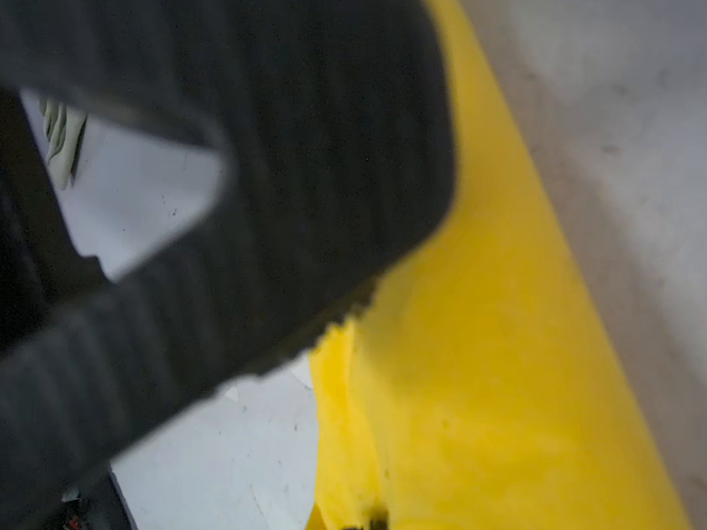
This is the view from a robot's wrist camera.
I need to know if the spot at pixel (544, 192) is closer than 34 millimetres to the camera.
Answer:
Nope.
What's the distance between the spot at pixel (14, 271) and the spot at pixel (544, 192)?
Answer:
9.0 centimetres.
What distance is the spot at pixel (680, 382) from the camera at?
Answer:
5.8 centimetres.
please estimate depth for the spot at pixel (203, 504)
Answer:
16.3 centimetres.
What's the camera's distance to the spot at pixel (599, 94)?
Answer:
7.0 centimetres.
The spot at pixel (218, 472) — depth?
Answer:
15.6 centimetres.
